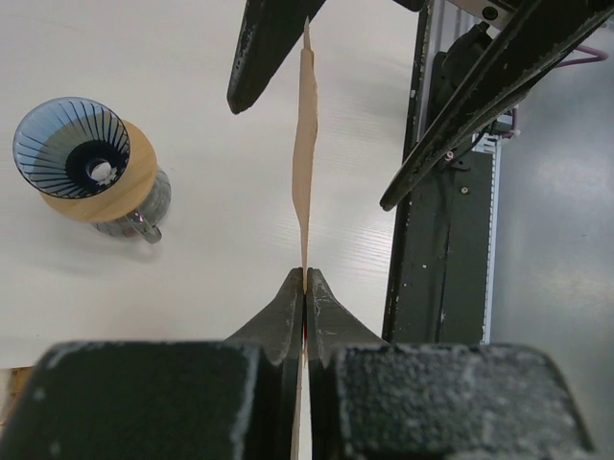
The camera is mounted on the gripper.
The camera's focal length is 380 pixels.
Distance of the surface at (598, 230) relative to the table seen at (192, 287)?
About 58 cm apart.
Need the closer of the surface at (423, 326) and the surface at (484, 95) to the camera.
Should be the surface at (484, 95).
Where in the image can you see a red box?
I'd need a view that shows the red box, and this one doesn't.
Distance of the surface at (207, 333) relative to the wooden collar seen at (129, 187)?
approx 19 cm
How far does the surface at (548, 41) lie from the point of view of this shot?
About 10 cm from the camera.
Who's farther from the camera here, the surface at (363, 300) or the dripper?
The farther one is the surface at (363, 300).
